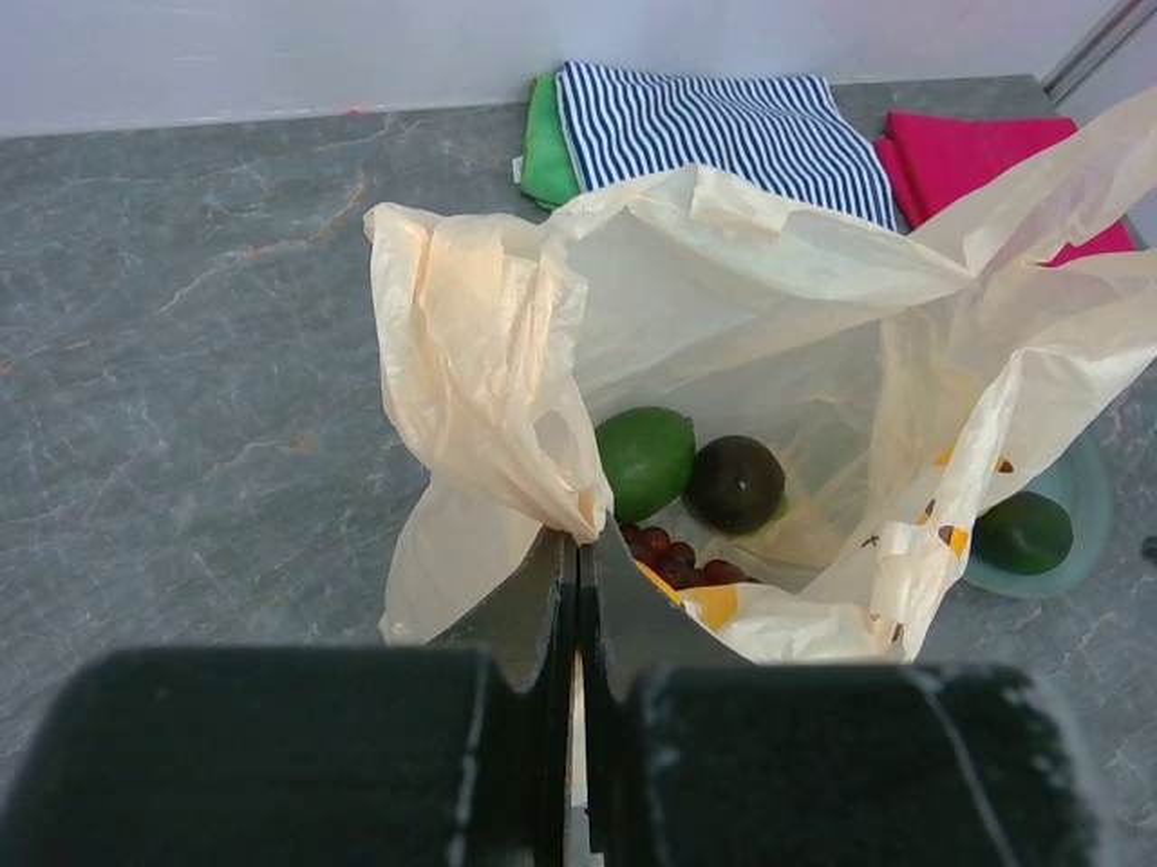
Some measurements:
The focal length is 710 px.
Query: Can you tell whether the dark round fruit at (733, 495) is broader than 11 cm?
Result: no
Query: Which has the larger depth value, the darker green fruit at (648, 441) or the bag at (897, 365)? Answer in a sentence.
Result: I'd go with the darker green fruit.
Query: i need the depth for the dark round fruit at (733, 495)
Round it. Answer in a sentence.
Result: It's roughly 44 cm from the lens.
Query: The green cloth — depth? Round it. Tell me briefly.
Result: 55 cm.
